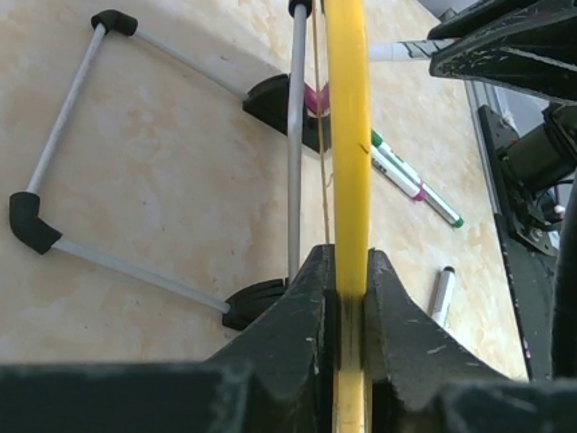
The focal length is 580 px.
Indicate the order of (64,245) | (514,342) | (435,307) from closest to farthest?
1. (64,245)
2. (435,307)
3. (514,342)

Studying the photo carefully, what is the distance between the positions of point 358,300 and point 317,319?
0.044 feet

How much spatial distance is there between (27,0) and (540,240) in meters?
0.488

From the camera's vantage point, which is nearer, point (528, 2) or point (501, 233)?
point (528, 2)

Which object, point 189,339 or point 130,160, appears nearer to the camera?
point 189,339

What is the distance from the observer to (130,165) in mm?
291

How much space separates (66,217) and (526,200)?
0.473 m

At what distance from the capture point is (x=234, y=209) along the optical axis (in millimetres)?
322

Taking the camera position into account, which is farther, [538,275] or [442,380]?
[538,275]

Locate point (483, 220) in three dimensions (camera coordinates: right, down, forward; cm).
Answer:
(18.3, 0.4, 52.6)

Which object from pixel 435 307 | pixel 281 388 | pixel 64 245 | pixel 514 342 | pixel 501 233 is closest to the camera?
pixel 281 388

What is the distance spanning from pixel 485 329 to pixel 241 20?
29.3cm

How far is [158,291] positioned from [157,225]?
34mm

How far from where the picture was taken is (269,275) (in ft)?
1.030

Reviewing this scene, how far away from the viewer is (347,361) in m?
0.116

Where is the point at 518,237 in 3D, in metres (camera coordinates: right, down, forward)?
(0.223, 0.021, 0.542)

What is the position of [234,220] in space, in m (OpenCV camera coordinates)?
(-0.028, 0.002, 0.317)

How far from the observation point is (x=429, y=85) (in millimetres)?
604

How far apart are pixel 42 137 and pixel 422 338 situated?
226 millimetres

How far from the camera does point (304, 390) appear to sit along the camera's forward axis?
7.3 cm

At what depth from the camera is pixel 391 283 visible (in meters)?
0.119

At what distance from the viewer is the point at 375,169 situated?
44.5cm

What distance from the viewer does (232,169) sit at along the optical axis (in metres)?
0.337
